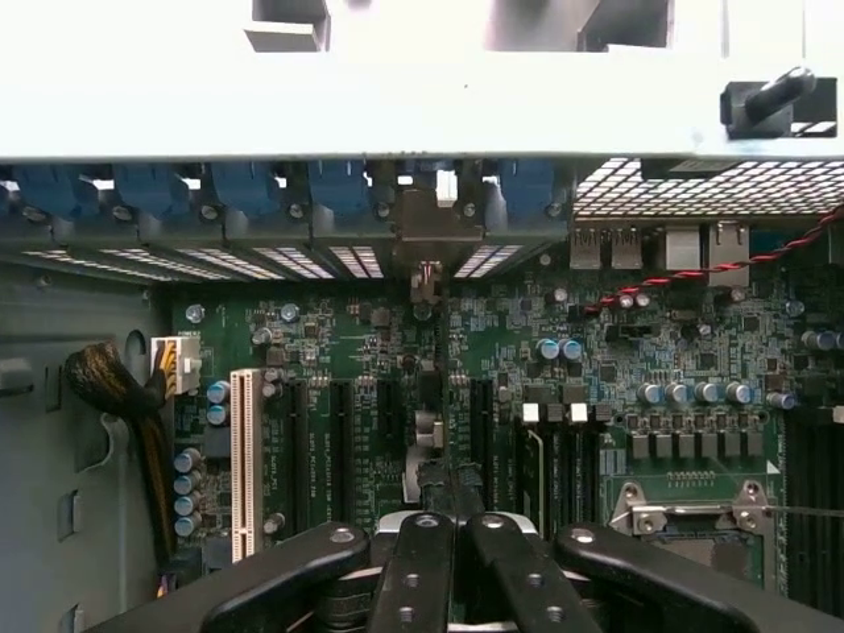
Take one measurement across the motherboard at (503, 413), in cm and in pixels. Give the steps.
Real size ≈ 27.6 cm
Edge pixels: (175, 401), (785, 425)
Size in the image = √((785 - 175)² + (425 - 401)²) = 610 px
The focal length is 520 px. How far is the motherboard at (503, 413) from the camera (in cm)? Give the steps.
Distance from the camera = focal length × real size / size in the image = 520 × 27.6 / 610 = 23.5 cm
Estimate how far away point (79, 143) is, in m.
0.081
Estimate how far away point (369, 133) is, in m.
0.082
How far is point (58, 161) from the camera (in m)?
0.082
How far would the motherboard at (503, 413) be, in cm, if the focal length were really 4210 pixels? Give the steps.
Distance from the camera = focal length × real size / size in the image = 4210 × 27.6 / 610 = 190.5 cm
